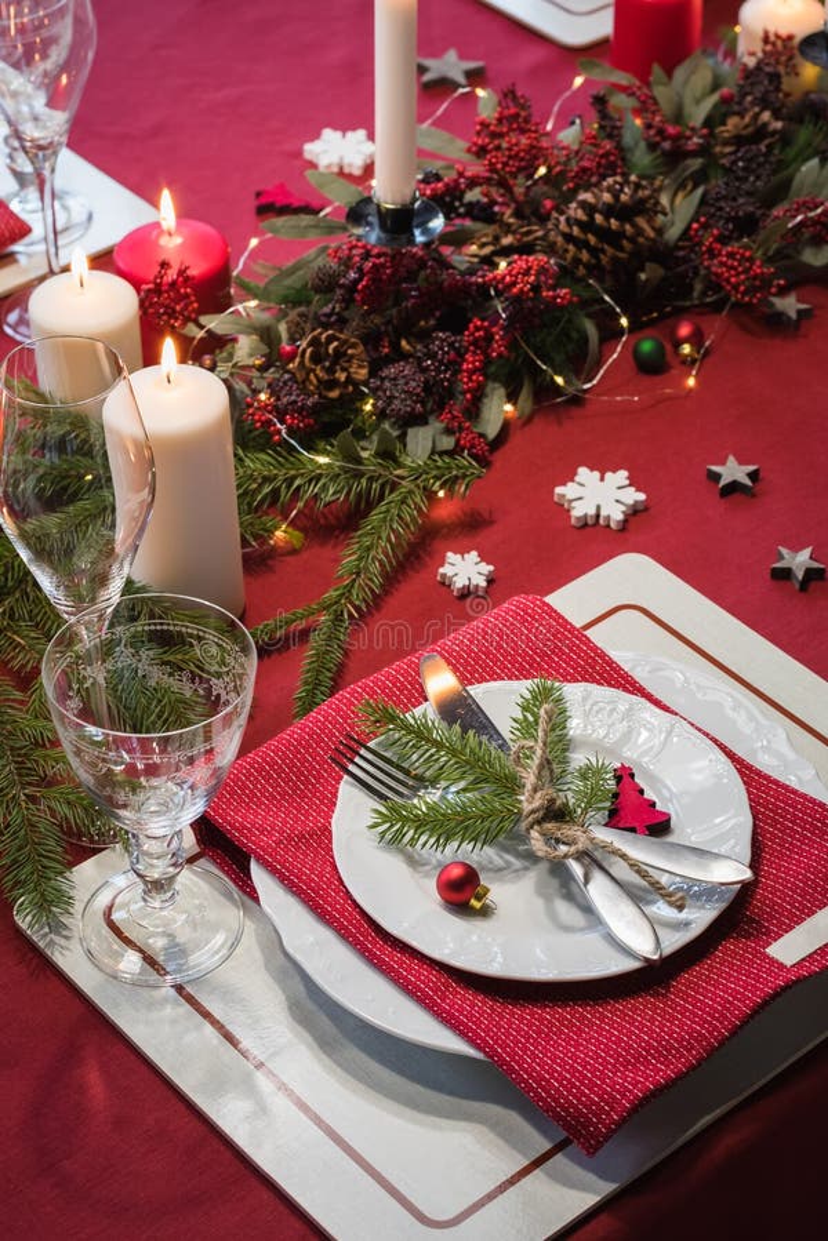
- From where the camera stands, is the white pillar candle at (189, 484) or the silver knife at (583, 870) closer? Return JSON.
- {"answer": "silver knife"}
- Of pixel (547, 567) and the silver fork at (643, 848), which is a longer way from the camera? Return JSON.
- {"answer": "pixel (547, 567)"}
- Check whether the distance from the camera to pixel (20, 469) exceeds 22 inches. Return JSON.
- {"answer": true}
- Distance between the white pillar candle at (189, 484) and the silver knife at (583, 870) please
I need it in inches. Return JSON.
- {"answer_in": 12.2}
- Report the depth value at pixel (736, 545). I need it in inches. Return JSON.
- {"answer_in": 49.8}
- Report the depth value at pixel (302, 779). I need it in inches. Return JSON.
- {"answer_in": 41.5}
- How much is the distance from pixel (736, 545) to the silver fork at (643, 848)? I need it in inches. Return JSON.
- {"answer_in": 13.0}
